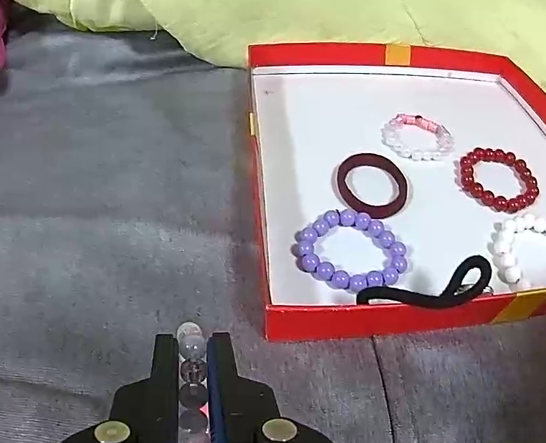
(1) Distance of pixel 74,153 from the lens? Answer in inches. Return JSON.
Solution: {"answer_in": 11.9}
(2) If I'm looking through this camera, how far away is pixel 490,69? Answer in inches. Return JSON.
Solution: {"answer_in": 15.1}
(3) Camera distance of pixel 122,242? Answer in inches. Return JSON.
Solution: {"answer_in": 9.4}
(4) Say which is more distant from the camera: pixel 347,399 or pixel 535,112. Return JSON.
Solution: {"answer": "pixel 535,112"}
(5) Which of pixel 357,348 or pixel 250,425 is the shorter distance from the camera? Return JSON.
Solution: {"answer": "pixel 250,425"}
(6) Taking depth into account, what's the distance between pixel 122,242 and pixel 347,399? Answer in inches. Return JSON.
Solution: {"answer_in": 5.9}
